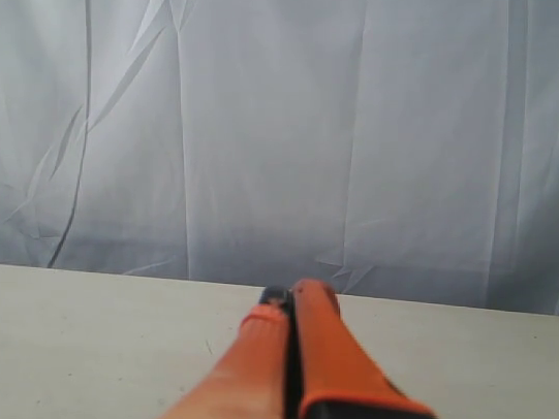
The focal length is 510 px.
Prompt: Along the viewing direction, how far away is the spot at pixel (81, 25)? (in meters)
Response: Roughly 0.70 meters.

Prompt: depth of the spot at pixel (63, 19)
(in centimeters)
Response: About 70 centimeters.

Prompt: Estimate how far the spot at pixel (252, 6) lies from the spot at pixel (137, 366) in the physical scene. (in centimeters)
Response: It comes to 47 centimeters.

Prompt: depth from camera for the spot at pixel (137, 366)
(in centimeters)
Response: It's 59 centimeters away.

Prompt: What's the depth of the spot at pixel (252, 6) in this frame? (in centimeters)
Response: I'd say 67 centimeters.

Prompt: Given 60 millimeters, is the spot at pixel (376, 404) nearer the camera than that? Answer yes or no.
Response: No

